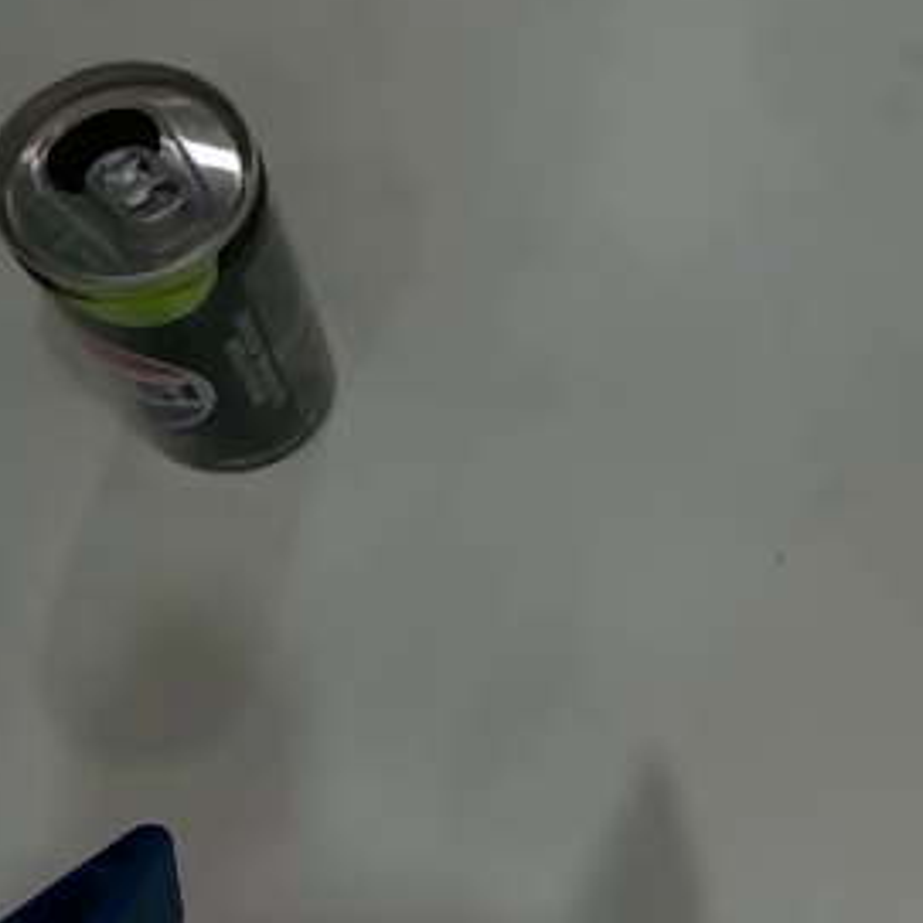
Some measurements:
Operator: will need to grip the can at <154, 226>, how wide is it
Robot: About 4.8 cm across.
